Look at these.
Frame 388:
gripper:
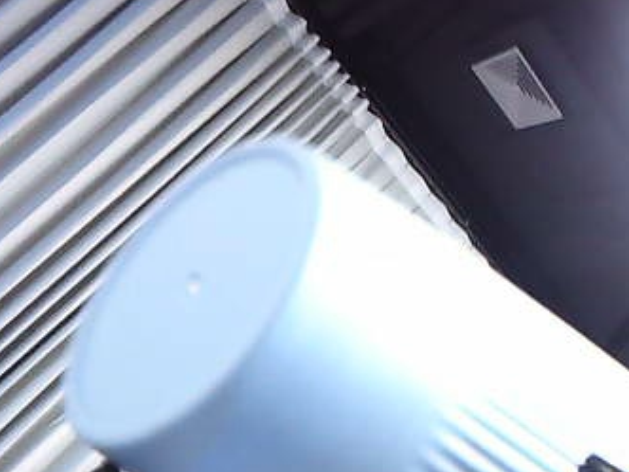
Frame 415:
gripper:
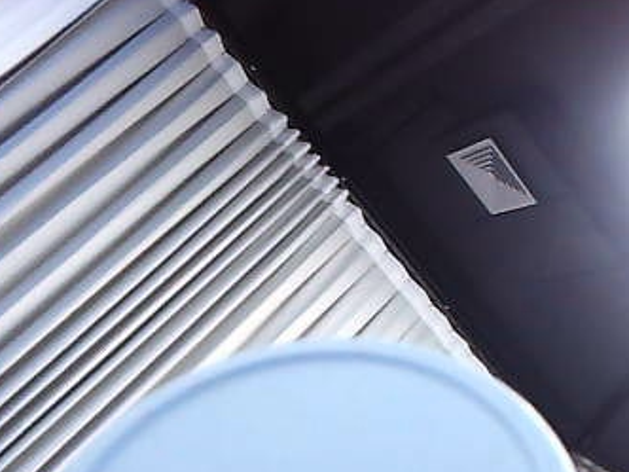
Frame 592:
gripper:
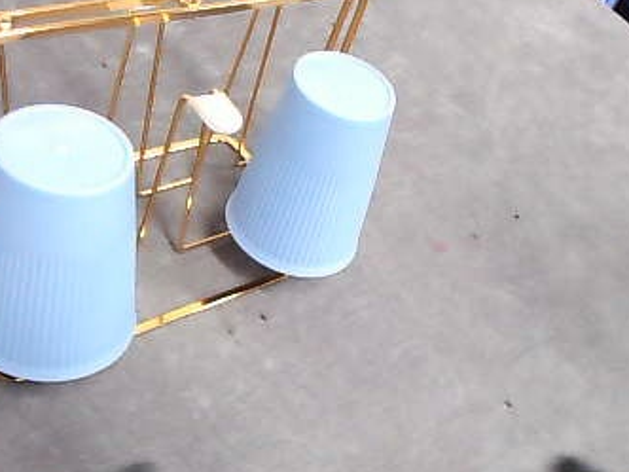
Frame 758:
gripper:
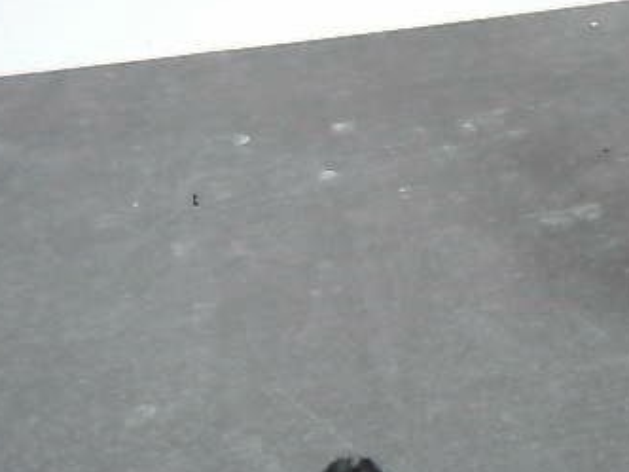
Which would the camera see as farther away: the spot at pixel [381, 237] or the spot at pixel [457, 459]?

The spot at pixel [381, 237] is the farther one.

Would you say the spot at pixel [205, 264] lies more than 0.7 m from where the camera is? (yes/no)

no

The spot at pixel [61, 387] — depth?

I'd estimate 0.34 m.

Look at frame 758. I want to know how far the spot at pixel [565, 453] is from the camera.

It's 0.28 m away.

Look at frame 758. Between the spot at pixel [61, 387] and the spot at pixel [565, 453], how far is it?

0.20 m

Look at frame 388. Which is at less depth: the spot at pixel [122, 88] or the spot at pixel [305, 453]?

Looks like the spot at pixel [305, 453].

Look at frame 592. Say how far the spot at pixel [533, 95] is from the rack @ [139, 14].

approx 0.46 m

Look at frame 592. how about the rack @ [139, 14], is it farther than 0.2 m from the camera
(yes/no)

yes

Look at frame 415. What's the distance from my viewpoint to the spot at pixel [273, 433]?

The spot at pixel [273, 433] sits about 0.09 m away.

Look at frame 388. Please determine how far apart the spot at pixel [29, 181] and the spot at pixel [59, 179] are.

Close to 0.09 m.

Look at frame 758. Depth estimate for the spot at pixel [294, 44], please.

It's 0.71 m away.

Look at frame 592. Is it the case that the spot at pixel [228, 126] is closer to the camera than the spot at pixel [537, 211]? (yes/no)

yes

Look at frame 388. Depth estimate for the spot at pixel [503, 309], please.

Depth: 0.15 m.

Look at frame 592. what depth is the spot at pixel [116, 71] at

Roughly 0.62 m.

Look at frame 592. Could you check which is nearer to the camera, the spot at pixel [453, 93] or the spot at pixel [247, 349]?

the spot at pixel [247, 349]

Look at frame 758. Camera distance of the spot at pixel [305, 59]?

It's about 0.67 m away.

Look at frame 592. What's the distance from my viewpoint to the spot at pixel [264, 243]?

It's roughly 0.50 m from the lens.

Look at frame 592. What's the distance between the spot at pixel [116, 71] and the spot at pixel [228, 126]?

About 0.24 m.

